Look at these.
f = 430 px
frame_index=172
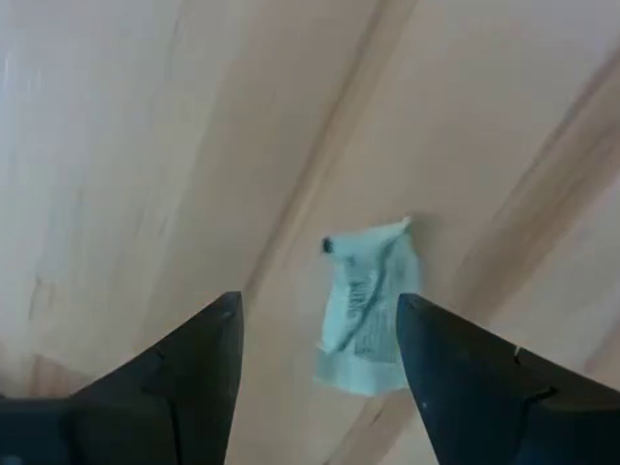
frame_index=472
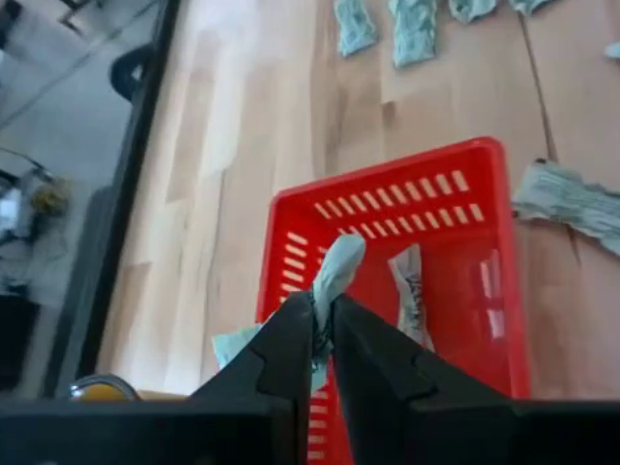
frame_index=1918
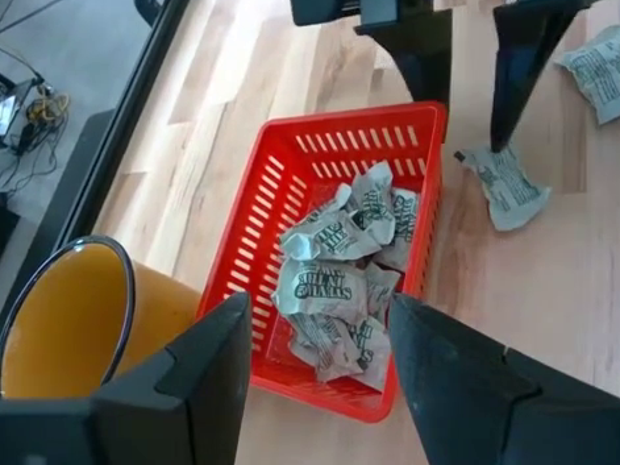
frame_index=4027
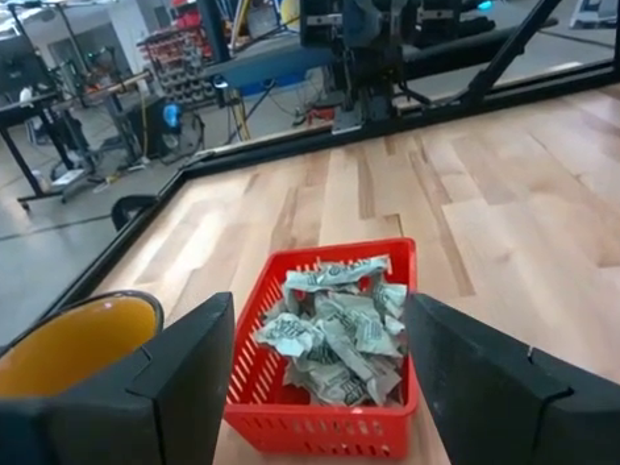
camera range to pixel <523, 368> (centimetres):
7
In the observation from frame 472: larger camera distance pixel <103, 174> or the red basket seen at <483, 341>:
pixel <103, 174>
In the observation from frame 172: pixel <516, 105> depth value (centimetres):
11
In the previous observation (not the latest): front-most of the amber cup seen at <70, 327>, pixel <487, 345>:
pixel <487, 345>
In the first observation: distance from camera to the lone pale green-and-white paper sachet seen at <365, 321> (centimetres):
14
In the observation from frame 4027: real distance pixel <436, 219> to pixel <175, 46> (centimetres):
351
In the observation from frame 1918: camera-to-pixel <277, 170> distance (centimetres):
27
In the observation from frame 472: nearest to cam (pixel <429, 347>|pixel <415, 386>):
pixel <415, 386>
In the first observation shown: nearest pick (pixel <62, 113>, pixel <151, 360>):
pixel <151, 360>
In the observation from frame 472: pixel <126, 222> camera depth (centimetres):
41
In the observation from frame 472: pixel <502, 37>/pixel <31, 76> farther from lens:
pixel <31, 76>
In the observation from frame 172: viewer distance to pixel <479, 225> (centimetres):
12
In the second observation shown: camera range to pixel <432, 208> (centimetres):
20
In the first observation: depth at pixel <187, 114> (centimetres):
12
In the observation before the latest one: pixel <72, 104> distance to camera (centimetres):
254
